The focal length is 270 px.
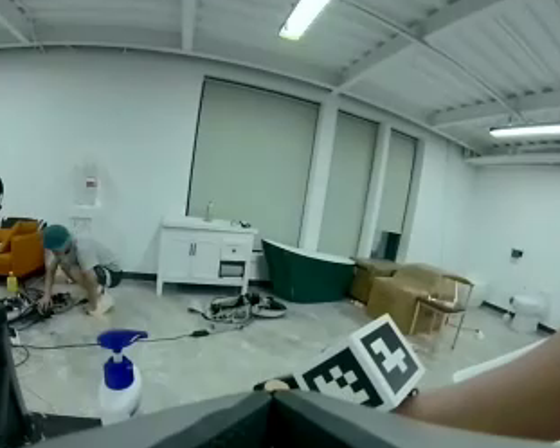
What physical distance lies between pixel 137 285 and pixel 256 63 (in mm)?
2699

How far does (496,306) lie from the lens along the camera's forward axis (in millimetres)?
3571

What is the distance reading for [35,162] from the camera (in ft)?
7.45

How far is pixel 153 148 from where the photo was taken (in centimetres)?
273.1

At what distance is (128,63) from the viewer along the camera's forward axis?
99.90 inches

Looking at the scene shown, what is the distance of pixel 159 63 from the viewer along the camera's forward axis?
2656mm

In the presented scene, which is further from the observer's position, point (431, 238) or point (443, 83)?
point (431, 238)

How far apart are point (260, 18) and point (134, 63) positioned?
142.2 centimetres

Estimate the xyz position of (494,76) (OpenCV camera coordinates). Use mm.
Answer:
(2181, -1573, 2269)

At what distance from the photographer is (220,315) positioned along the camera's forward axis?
7.003ft

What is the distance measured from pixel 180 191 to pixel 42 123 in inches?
67.69

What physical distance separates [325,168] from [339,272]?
4.322 ft

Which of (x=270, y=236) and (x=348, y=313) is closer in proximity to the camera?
(x=348, y=313)

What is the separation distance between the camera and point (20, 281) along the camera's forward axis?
6.283 ft

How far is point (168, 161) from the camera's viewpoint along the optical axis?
279.8 centimetres

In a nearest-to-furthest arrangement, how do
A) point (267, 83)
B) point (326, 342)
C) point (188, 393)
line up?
point (188, 393)
point (326, 342)
point (267, 83)

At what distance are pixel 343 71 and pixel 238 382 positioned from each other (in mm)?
3304

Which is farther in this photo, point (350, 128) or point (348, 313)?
point (350, 128)

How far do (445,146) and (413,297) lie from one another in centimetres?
292.6

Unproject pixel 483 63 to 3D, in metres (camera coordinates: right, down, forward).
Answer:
(1.952, -1.601, 2.149)

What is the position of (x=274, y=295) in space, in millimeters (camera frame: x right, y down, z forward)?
(-59, 818, 3001)

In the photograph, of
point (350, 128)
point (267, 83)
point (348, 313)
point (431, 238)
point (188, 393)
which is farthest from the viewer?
point (431, 238)

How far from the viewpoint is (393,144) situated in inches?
148.53
